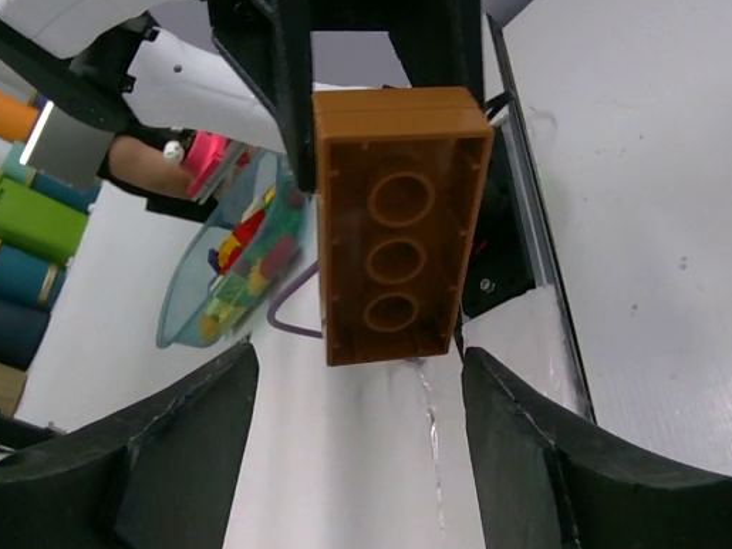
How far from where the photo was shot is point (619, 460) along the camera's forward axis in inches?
2.81

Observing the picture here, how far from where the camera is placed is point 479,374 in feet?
0.387

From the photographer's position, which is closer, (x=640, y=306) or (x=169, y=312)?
(x=640, y=306)

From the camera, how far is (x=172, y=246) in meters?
1.699

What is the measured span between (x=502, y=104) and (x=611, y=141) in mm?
147

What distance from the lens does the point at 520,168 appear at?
50.8 cm

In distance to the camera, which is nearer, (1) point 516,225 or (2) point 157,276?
(1) point 516,225

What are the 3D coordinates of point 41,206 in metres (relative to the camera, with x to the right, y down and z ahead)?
(-1.318, -0.274, 2.289)

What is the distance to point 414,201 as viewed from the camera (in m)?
0.112

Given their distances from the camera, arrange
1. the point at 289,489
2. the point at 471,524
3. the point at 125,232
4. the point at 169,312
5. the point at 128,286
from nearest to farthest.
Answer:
the point at 471,524 < the point at 289,489 < the point at 169,312 < the point at 128,286 < the point at 125,232

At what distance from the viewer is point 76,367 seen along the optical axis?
184.6cm

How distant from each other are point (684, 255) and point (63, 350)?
2121 millimetres

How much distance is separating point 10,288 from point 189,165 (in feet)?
4.028

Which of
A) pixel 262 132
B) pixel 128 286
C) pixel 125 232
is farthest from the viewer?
pixel 125 232

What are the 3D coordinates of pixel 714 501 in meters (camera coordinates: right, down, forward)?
(0.026, 0.017, 0.040)

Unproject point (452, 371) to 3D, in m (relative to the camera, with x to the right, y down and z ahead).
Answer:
(0.075, 0.085, 0.483)

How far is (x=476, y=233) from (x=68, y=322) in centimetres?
200.5

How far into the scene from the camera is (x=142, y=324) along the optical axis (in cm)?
156.0

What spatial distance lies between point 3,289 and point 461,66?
7.979 feet

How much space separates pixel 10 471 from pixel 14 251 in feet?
8.247

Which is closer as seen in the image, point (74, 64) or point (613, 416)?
point (613, 416)

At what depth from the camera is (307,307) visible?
2.478 ft

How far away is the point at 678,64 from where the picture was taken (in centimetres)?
41.6
